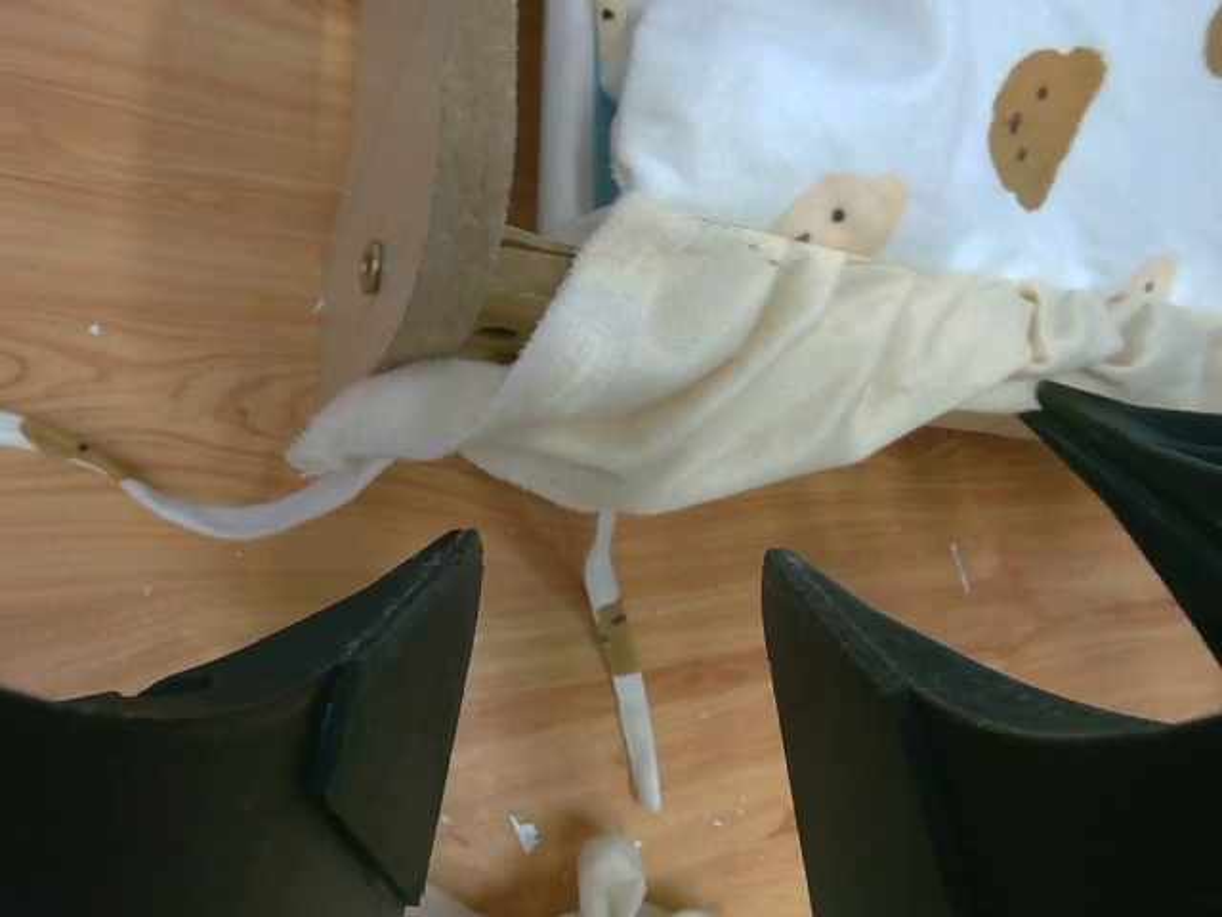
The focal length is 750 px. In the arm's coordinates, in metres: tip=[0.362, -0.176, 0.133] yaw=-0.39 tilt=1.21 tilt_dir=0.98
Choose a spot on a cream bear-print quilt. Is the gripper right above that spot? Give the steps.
Cream bear-print quilt: at (1051, 128)
Where the gripper would land: (453, 605)
Offset right in the picture ≈ 0.100 m
Offset up in the picture ≈ 0.116 m
Picture right, in the arm's axes = (cos(yaw), sin(yaw)) = (cos(-0.39), sin(-0.39)) = (0.925, -0.380)
Picture up, in the arm's axes = (-sin(yaw), cos(yaw)) = (0.380, 0.925)
Move = offset right × picture right + offset up × picture up = 0.100 × (0.925, -0.380) + 0.116 × (0.380, 0.925) = (0.137, 0.069) m
Target = tip + move = (0.362, -0.176) + (0.137, 0.069) = (0.499, -0.107) m
Distance to move = √(0.137² + 0.069²) = 0.153 m
Lined up (within 0.02 m)? 0.153 ≥ 0.02, so no
